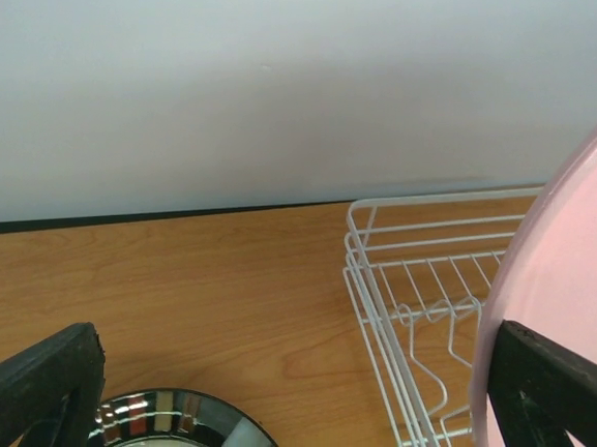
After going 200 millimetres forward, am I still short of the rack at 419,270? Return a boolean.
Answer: True
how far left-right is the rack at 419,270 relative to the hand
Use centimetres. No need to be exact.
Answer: 16 centimetres right
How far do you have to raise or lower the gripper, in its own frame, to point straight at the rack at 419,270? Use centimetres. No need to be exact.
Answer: 21 centimetres down
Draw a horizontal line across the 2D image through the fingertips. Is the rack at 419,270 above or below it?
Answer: Above
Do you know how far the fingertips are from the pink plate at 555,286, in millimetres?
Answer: Approx. 71 millimetres
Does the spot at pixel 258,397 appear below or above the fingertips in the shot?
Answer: Below
